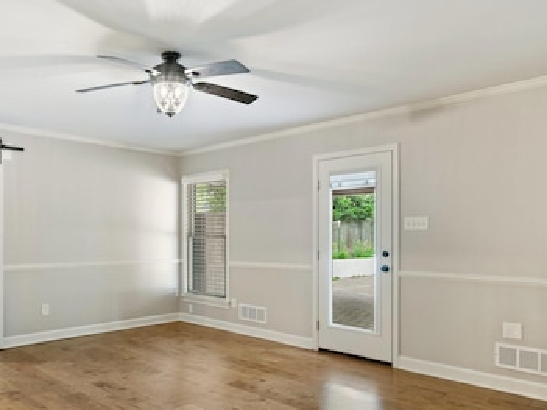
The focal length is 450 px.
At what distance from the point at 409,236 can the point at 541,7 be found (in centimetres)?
229

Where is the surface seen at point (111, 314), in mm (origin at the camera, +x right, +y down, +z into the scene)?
(-2207, 1480, 5774)

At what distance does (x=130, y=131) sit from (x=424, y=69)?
3332mm

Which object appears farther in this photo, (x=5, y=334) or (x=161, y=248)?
(x=161, y=248)

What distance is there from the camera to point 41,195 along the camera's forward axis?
5.16 meters

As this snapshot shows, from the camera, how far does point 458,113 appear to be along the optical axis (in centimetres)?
446

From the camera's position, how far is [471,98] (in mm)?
4391

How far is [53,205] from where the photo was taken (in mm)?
5279

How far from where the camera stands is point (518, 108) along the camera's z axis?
4169mm

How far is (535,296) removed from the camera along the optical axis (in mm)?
3985

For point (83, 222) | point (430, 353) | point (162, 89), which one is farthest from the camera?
point (83, 222)

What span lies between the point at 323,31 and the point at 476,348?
3015mm

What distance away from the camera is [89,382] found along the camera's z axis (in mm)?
3701

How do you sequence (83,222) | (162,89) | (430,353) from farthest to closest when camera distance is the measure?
(83,222) → (430,353) → (162,89)

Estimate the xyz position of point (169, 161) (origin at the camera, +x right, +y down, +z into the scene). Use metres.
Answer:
(-1.60, -0.65, 6.72)

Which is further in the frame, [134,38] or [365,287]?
[365,287]

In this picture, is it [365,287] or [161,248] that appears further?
[161,248]

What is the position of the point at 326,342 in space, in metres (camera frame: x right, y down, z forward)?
(0.57, 1.55, 5.12)

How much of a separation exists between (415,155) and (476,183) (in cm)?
62

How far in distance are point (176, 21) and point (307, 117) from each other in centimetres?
260

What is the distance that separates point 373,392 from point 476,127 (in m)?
2.48

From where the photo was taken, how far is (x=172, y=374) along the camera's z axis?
4043 mm

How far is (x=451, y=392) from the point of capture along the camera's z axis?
393 cm
